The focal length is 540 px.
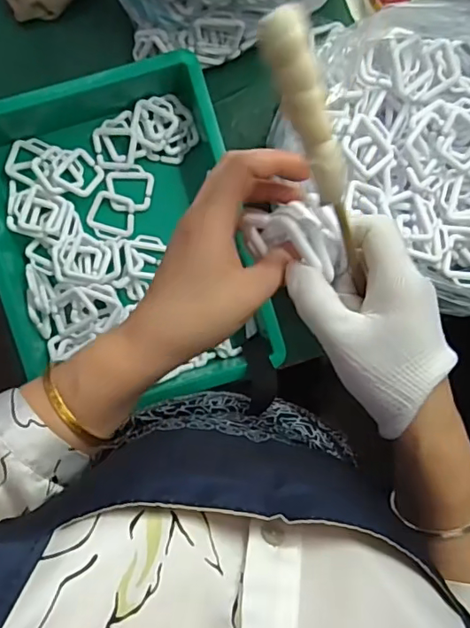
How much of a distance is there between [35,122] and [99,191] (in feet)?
0.35

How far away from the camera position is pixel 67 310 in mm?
613

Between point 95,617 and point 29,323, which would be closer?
point 95,617

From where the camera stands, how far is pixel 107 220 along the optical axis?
62.6 centimetres

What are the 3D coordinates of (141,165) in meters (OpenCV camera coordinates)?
(-0.109, -0.172, 0.624)

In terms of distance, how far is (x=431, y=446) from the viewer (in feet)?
1.01

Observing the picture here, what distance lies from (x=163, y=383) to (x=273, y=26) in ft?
1.39

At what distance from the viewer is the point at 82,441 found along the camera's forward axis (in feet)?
1.10

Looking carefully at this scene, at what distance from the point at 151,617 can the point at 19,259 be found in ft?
1.60

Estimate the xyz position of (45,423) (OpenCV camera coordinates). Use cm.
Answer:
(-11.6, 6.7, 32.5)

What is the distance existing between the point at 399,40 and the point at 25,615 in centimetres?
53.0

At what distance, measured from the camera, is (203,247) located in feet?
1.03

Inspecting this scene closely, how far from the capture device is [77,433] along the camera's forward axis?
1.089ft

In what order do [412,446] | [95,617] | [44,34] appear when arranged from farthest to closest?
[44,34]
[412,446]
[95,617]

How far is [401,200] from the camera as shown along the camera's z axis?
53.1cm

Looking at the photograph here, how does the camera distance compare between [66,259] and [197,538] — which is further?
[66,259]

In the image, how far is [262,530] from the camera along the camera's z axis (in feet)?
0.85

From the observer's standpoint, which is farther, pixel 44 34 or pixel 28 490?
pixel 44 34

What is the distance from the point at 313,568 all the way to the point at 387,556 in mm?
38

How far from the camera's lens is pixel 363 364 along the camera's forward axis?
0.30m

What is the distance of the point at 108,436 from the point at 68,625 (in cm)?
15.3

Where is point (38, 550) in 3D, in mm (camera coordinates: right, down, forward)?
(-81, 98, 218)

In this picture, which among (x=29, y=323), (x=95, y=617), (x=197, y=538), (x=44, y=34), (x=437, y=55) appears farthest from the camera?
(x=44, y=34)
